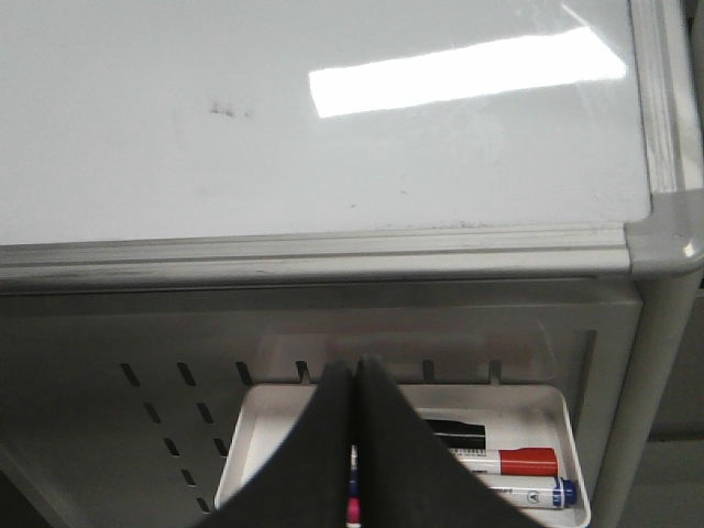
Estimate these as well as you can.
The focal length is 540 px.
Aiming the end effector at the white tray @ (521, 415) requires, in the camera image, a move down.
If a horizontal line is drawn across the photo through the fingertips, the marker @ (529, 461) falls below it.
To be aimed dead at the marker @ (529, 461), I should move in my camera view down.
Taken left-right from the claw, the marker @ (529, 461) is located 99mm right.
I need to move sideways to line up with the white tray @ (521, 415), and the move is 103mm right.
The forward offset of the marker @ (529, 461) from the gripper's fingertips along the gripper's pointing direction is 145mm.
